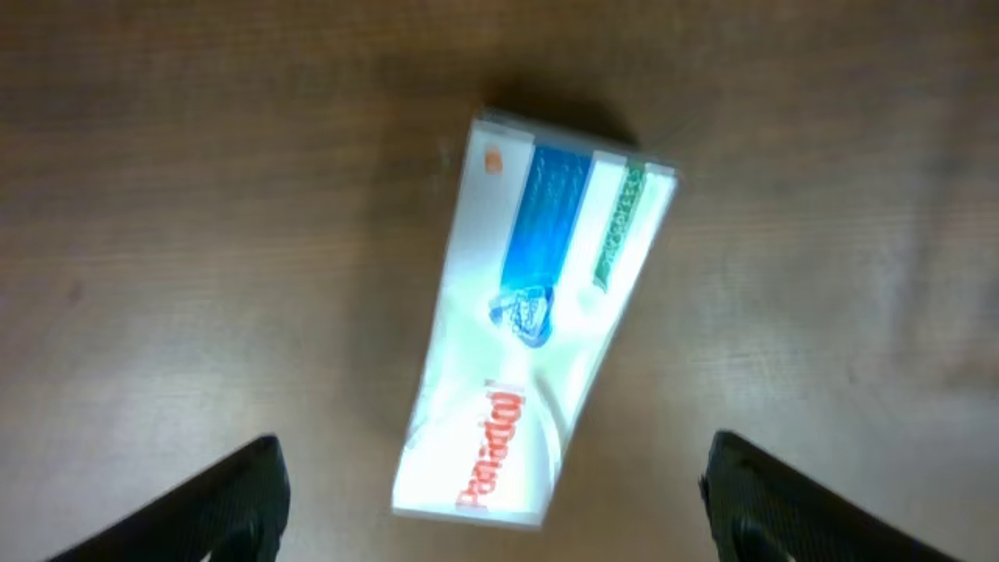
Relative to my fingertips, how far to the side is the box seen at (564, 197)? right: 0.016 metres
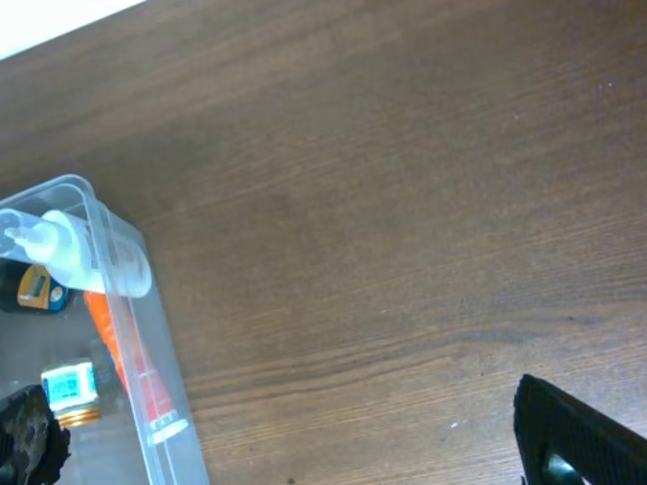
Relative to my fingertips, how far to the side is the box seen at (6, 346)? left: 0.226 metres
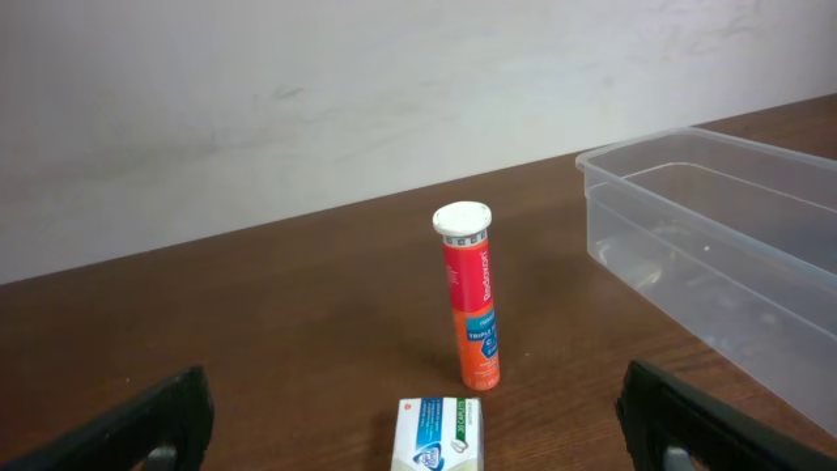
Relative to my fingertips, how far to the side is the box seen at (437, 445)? right: 0.011 metres
